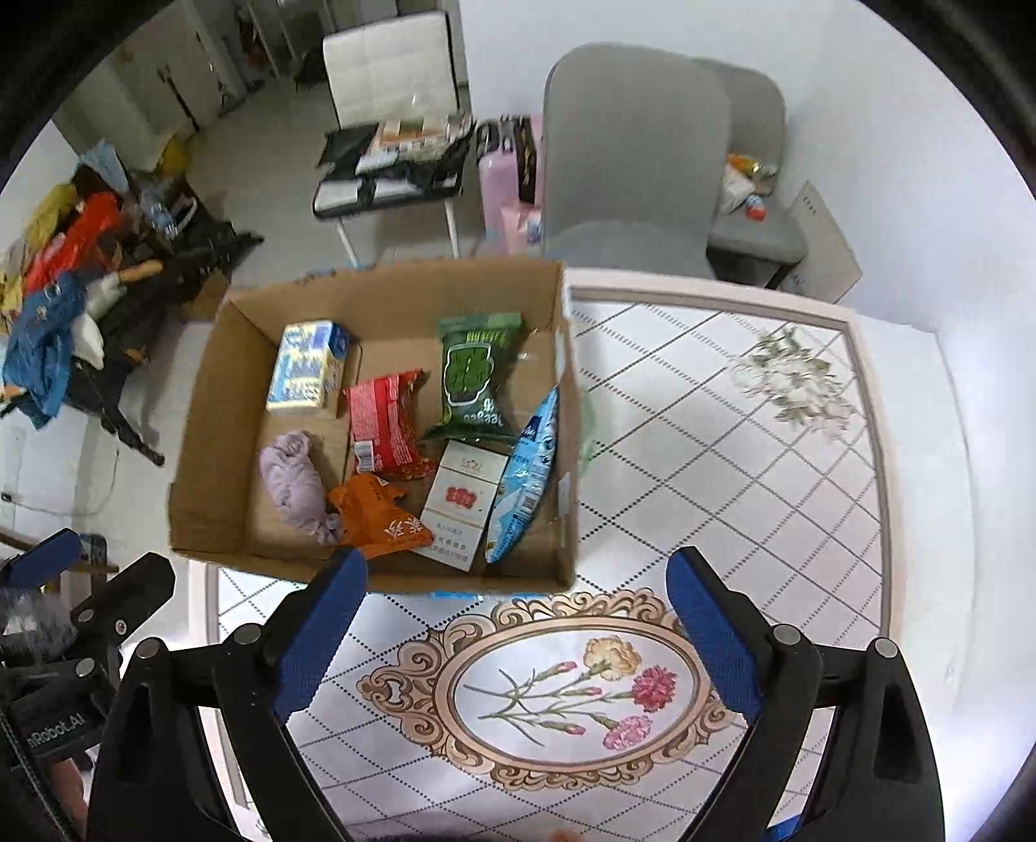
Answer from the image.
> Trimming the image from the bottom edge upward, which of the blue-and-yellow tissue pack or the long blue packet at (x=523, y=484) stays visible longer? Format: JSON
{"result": "the blue-and-yellow tissue pack"}
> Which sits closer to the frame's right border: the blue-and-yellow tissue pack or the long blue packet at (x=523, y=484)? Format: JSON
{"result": "the long blue packet"}
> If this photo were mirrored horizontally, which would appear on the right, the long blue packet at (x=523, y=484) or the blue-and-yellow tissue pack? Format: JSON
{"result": "the blue-and-yellow tissue pack"}
